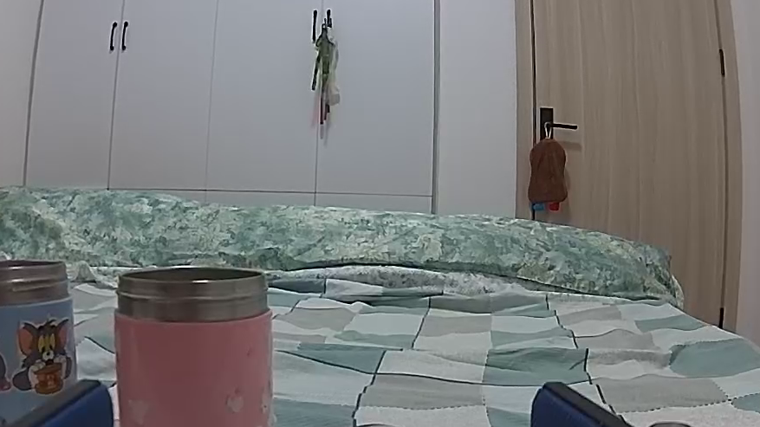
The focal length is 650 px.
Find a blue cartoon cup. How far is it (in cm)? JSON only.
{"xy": [7, 338], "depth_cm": 30.2}
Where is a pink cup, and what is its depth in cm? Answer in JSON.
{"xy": [195, 381], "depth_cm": 29.7}
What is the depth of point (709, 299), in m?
2.210
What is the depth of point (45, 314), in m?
0.320
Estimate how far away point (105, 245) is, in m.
1.329
